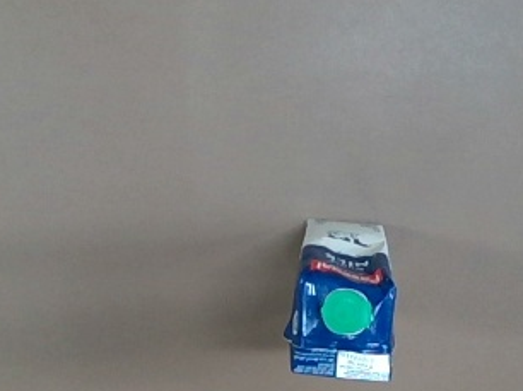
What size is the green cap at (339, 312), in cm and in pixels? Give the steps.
Actual size ~ 3.4 cm
Opposite edges: (322, 312), (371, 312)
Size in the image = 371 - 322 = 49 px
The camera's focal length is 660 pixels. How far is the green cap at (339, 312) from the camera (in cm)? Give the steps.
Depth = focal length * actual size / size in the image = 660 * 3.4 / 49 = 45.8 cm
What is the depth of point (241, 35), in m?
0.635
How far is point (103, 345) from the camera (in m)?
0.685
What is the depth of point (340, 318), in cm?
45.8
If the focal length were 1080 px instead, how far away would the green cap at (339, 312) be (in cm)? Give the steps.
Depth = focal length * actual size / size in the image = 1080 * 3.4 / 49 = 74.9 cm
